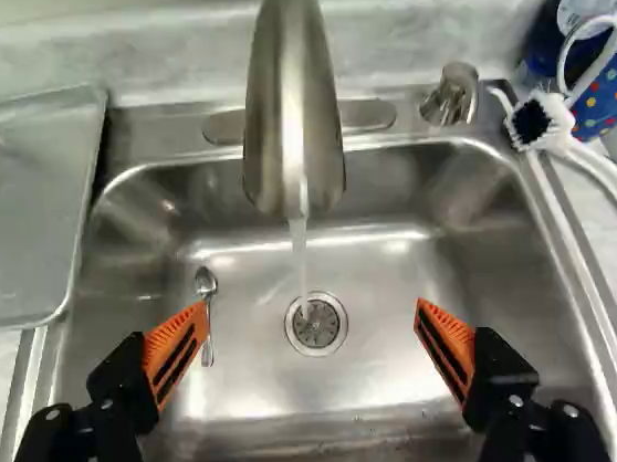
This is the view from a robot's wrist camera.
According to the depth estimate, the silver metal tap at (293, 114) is 0.113 meters from the camera.
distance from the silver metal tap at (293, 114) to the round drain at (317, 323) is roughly 0.420 meters
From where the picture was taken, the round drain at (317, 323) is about 0.473 meters away.
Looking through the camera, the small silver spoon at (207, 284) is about 0.484 meters away.
